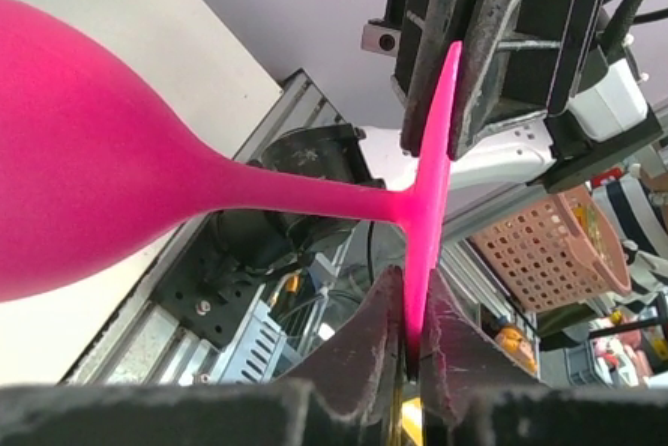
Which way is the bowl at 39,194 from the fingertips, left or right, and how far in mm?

left by 74 mm

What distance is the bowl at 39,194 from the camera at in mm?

116 mm

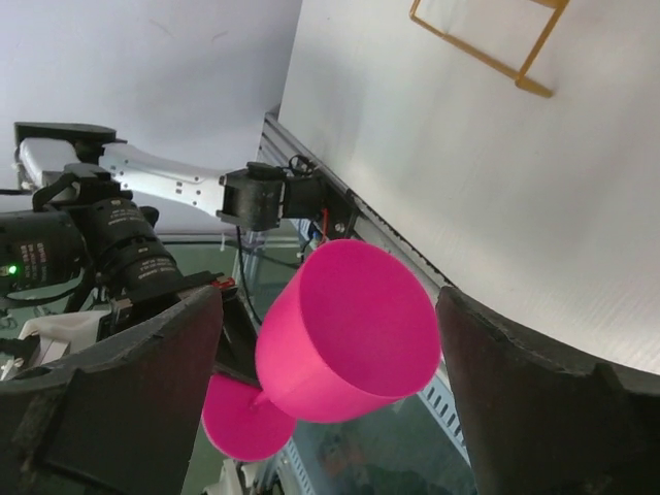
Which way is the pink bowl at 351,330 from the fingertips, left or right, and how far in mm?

right by 10 mm

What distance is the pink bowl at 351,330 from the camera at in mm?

192 mm

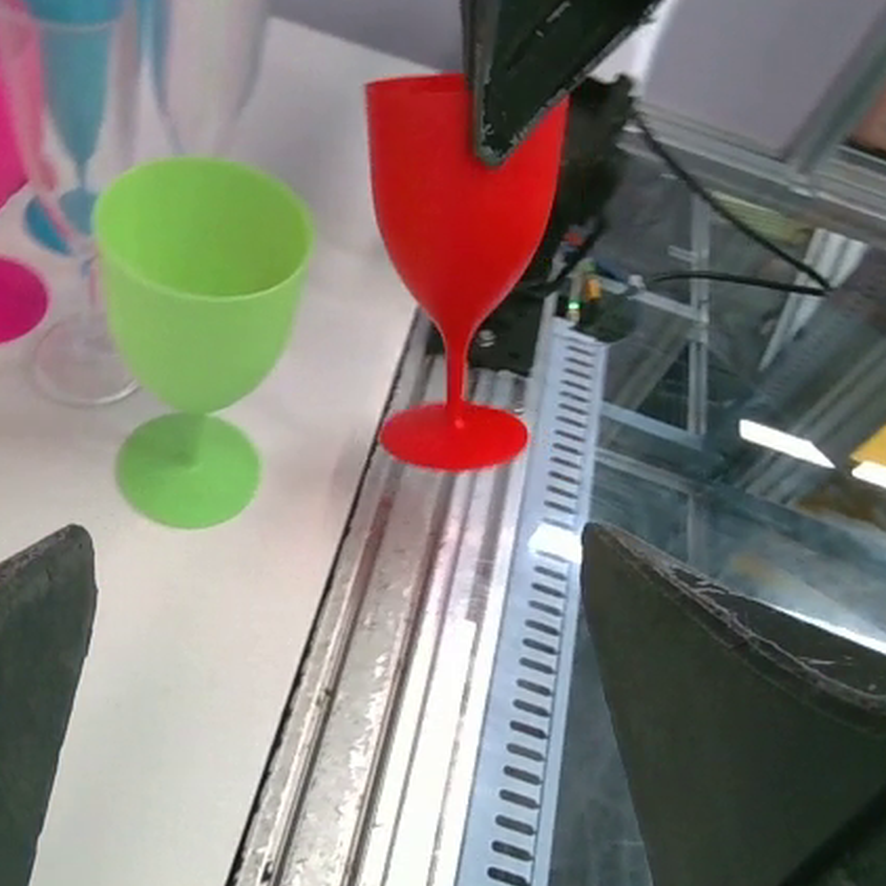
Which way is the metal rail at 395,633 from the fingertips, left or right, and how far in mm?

right by 26 mm

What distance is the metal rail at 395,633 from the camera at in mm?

406 mm

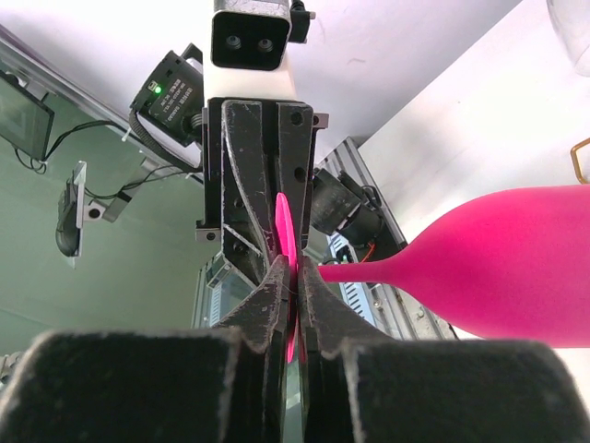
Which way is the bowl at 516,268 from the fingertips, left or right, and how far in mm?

right by 92 mm

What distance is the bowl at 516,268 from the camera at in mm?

147 mm

